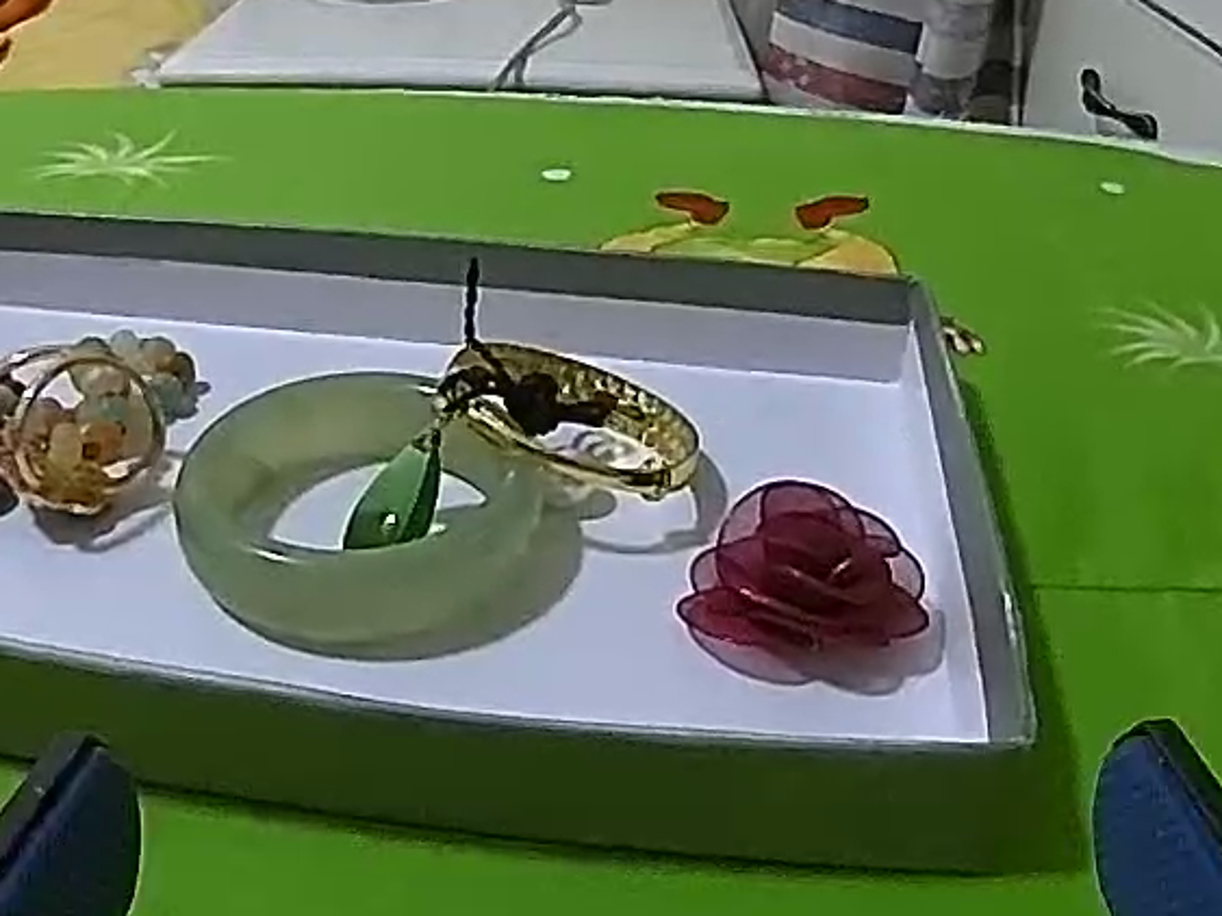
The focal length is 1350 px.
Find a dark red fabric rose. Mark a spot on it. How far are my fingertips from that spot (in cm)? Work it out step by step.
Where the fingertips would meet: pixel (632, 767), depth ≈ 12.9 cm
Dark red fabric rose: pixel (799, 584), depth ≈ 25.3 cm
Forward = object depth − fingertip depth = 25.3 − 12.9 = 12.4 cm
Right of the fingertips ≈ 3.3 cm
Down from the fingertips ≈ -0.1 cm
Straight-line distance = √(forward² + right² + down²) = √(12.4² + 3.3² + (-0.1)²) = 12.8 cm
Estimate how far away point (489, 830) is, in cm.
21.7
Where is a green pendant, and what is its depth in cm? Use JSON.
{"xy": [400, 504], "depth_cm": 27.7}
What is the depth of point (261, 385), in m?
0.34
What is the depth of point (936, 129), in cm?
55.1
